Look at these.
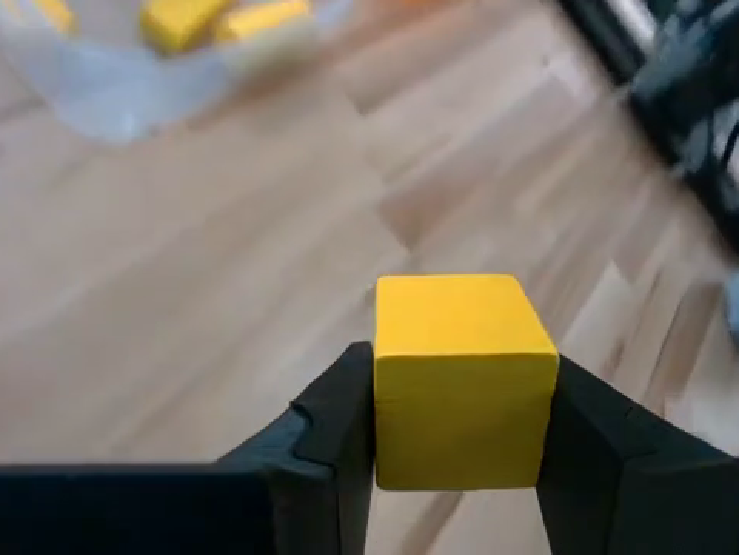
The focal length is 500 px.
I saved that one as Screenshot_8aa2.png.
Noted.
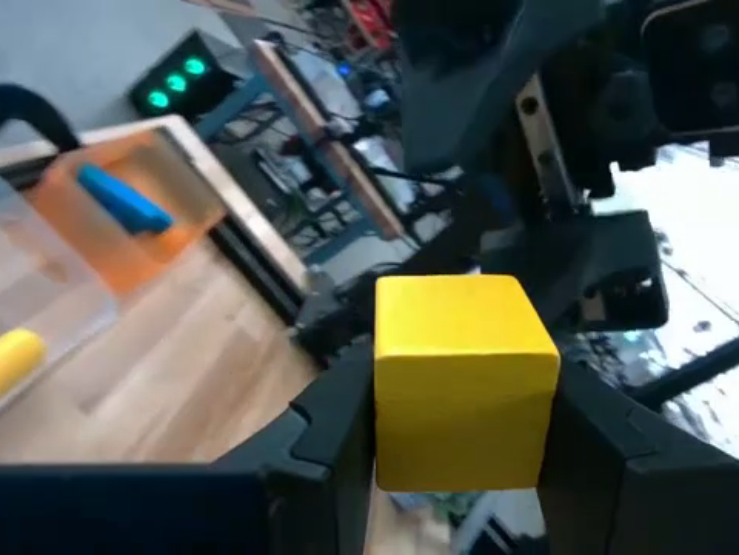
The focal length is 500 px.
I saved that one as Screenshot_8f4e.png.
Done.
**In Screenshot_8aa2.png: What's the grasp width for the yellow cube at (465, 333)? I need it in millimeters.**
30 mm.

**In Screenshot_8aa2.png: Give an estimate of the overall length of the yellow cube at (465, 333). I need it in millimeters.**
43 mm.

